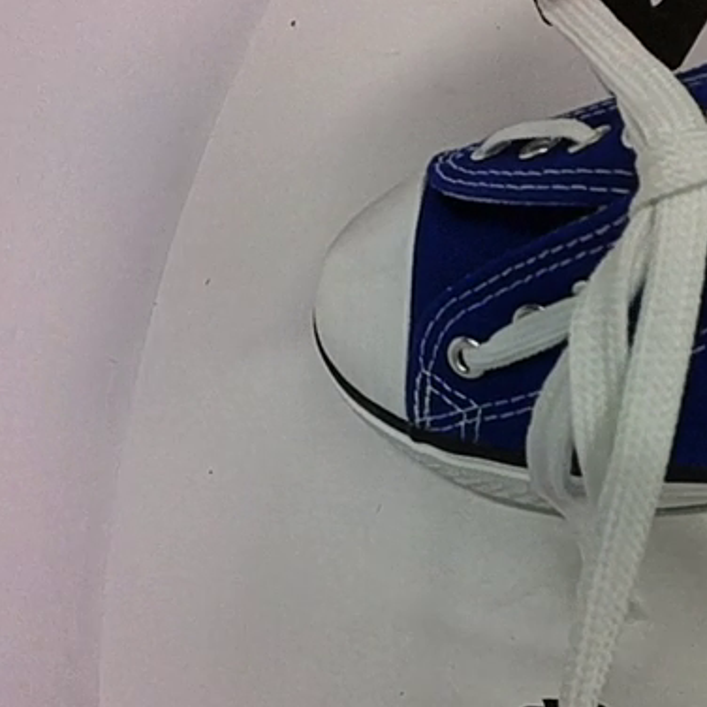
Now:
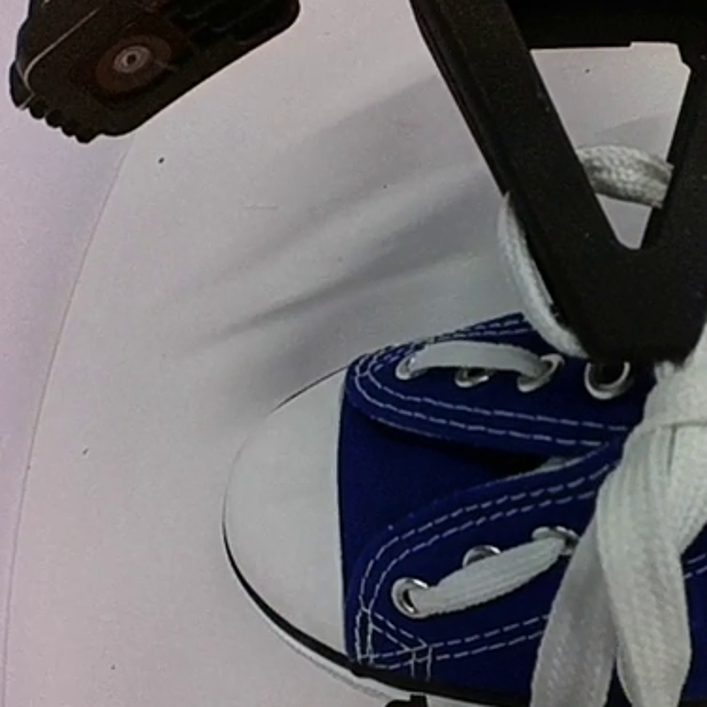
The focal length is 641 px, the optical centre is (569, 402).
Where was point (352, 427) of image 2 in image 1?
[430, 207]
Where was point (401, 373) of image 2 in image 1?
[475, 155]
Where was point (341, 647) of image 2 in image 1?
[402, 412]
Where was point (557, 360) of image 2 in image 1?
[606, 128]
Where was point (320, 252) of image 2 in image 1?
[431, 84]
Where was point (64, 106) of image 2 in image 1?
moved
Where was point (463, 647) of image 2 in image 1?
[509, 407]
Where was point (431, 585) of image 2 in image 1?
[482, 343]
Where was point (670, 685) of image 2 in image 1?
[660, 402]
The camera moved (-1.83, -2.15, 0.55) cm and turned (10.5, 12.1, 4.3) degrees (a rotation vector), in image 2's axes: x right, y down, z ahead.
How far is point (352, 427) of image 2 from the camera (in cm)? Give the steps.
Same point in image 1: (430, 207)
Lens distortion: too large to triangulate
Depth: about 13.3 cm
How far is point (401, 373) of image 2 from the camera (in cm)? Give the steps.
Same point in image 1: (475, 155)
Lens distortion: too large to triangulate
Depth: about 13.0 cm
